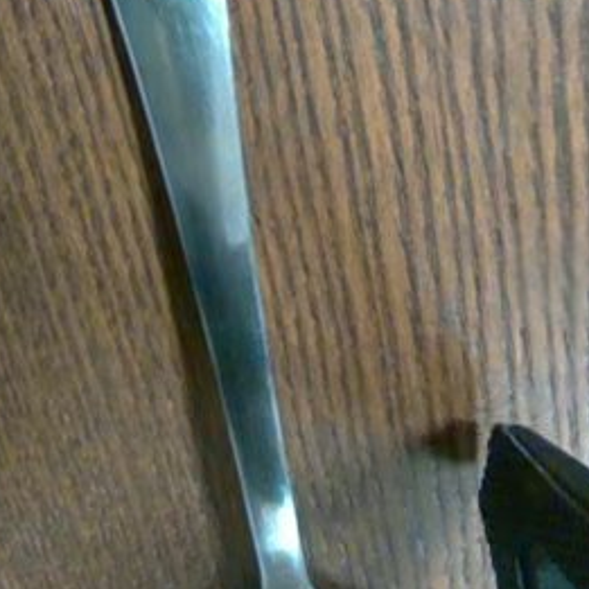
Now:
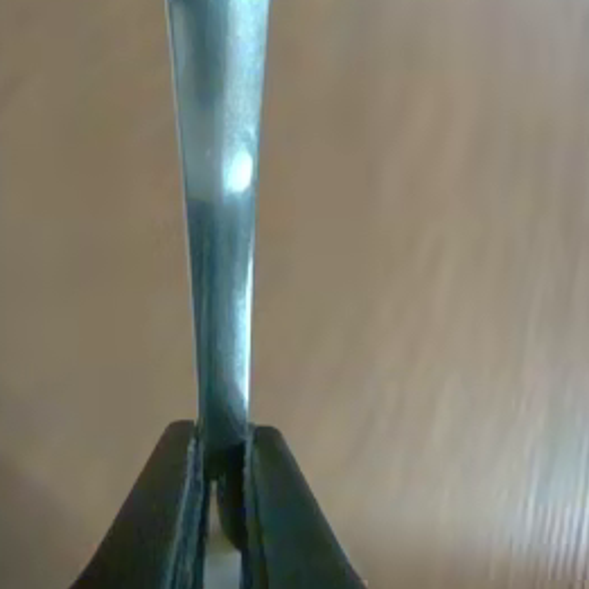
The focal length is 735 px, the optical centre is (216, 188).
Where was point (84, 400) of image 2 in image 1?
out of view
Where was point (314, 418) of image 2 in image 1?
out of view
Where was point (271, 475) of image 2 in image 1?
on the gripper
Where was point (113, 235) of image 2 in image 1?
out of view
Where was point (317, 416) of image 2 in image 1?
out of view
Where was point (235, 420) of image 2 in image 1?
on the gripper
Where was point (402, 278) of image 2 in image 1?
out of view
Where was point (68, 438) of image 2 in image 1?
out of view
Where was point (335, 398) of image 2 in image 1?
out of view
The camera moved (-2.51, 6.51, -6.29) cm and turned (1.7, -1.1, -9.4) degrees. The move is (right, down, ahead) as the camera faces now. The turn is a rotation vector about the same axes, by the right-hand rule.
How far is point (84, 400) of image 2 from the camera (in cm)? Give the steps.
Same point in image 1: out of view, so can't triangulate
Depth ≈ 18.5 cm
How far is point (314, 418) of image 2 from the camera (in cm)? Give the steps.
Same point in image 1: out of view, so can't triangulate
Depth ≈ 18.5 cm
